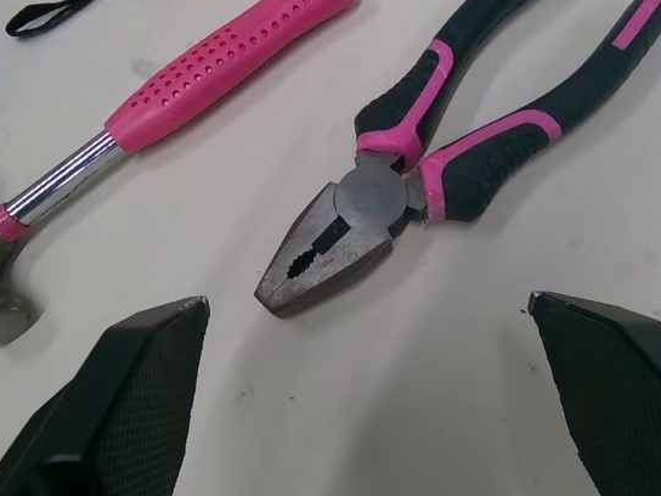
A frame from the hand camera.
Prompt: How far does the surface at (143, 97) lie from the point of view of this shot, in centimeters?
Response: Its depth is about 17cm.

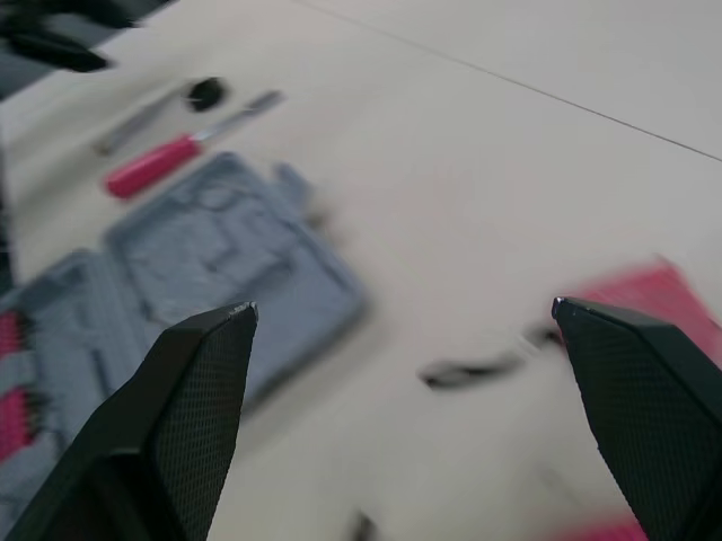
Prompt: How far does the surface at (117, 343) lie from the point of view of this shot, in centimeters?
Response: Its depth is about 27cm.

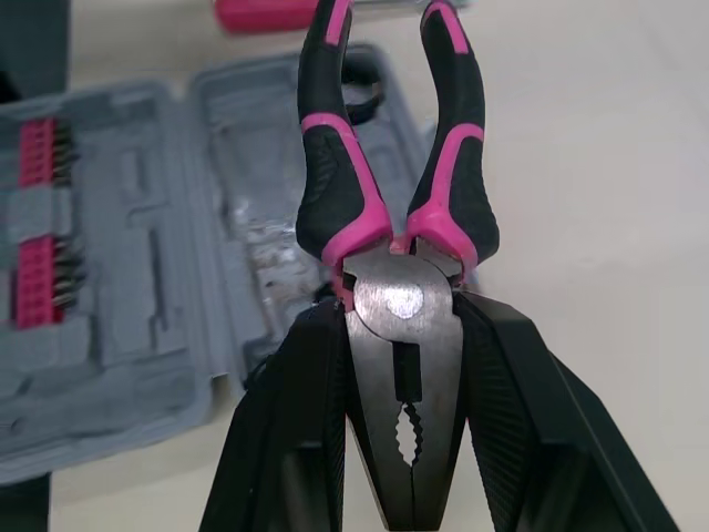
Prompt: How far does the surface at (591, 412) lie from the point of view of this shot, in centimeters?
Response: Its depth is about 6cm.

